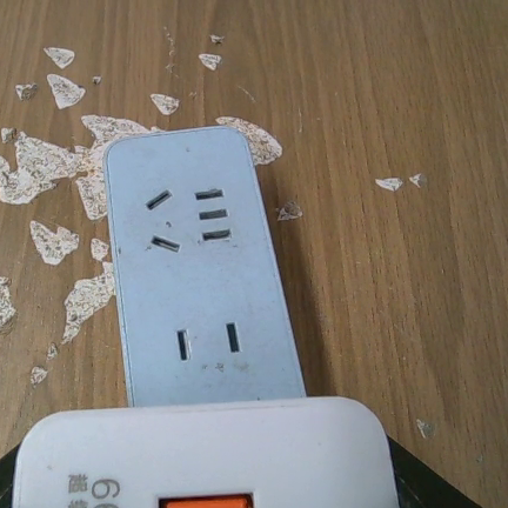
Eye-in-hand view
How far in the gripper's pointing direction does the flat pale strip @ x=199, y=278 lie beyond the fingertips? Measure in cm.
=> 3.9
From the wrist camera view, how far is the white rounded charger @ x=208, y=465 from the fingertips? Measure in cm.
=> 3.6
